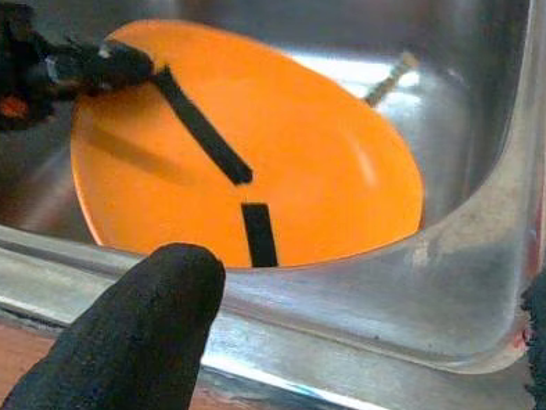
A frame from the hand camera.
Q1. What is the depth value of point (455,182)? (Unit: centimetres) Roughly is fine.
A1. Roughly 40 cm from the viewpoint.

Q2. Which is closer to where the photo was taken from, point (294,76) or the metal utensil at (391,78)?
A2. It looks like point (294,76) is nearer.

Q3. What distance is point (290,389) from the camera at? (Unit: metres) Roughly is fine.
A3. Estimated at 0.14 m.

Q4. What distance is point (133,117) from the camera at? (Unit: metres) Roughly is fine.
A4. The camera is 0.32 m from point (133,117).

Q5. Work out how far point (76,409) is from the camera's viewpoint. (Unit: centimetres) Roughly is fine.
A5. It's 6 cm away.

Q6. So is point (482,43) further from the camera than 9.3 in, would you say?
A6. Yes.

